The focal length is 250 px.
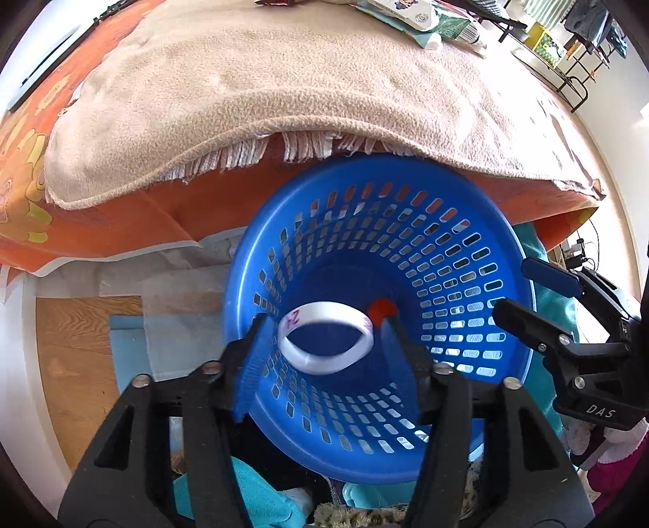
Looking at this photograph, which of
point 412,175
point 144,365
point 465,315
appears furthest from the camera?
point 144,365

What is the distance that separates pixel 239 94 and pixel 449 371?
144 millimetres

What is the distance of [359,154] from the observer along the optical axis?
0.538 ft

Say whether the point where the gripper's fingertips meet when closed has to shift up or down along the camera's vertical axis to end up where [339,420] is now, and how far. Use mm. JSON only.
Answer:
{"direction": "down", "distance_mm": 119}

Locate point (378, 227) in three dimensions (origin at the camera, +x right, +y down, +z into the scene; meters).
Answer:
(0.062, -0.034, 0.288)

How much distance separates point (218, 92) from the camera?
0.102m

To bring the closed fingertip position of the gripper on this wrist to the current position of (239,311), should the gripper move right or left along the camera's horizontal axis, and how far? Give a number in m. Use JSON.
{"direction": "left", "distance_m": 0.048}

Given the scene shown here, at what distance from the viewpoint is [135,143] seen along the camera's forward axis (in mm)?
89

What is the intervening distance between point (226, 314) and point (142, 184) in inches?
3.27

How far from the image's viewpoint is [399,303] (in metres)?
0.372

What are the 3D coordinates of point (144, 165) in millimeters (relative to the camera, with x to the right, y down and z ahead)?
(-89, -45, 93)

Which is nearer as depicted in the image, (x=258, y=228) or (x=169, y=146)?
(x=169, y=146)

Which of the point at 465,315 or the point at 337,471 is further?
the point at 465,315

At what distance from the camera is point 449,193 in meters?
0.197

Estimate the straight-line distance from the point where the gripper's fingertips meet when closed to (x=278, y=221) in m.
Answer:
0.073

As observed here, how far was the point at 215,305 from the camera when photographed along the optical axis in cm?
36.2

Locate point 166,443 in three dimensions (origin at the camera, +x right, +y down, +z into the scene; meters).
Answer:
(-0.053, 0.062, 0.052)

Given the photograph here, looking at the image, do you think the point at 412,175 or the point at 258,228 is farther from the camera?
the point at 412,175

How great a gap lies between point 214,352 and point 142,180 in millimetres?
323

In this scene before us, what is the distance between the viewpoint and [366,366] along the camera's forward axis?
326mm

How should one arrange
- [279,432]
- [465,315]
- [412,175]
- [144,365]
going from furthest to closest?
[144,365] → [465,315] → [412,175] → [279,432]

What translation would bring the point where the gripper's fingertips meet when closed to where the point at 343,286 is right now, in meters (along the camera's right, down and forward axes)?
(0.027, 0.011, 0.245)

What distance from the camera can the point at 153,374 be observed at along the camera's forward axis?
0.317 meters

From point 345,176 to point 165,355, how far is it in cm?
38.7

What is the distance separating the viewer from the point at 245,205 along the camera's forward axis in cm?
20.3

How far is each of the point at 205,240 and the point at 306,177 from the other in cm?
15.8

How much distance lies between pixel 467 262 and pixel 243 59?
26.9 cm
